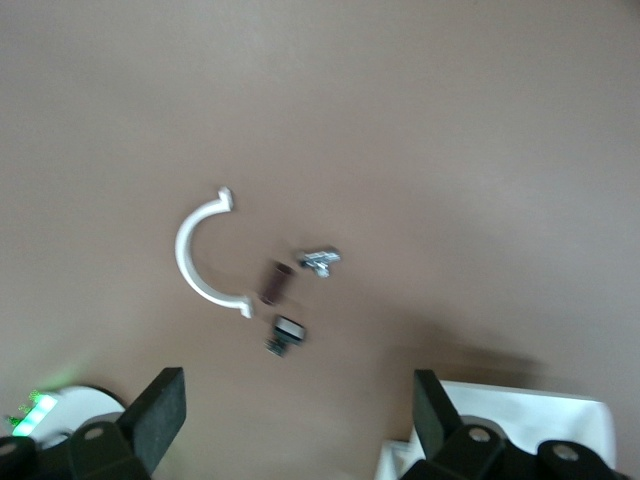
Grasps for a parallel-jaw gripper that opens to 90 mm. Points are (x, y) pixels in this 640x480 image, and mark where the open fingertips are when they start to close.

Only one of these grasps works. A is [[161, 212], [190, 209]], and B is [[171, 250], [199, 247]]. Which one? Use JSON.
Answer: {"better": "B", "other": "misses"}

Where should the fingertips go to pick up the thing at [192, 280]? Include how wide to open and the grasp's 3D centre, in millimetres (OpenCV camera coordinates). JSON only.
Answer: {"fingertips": [[171, 250], [199, 250]], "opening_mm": 45, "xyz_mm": [-210, 9, 590]}

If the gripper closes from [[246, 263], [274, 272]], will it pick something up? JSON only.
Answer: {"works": false, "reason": "finger_hits_object"}

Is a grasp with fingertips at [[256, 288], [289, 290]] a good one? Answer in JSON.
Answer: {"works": true}

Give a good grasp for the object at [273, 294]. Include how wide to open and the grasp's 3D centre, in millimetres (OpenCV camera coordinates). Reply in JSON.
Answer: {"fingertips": [[263, 276], [289, 289]], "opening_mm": 45, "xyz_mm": [-73, 60, 602]}

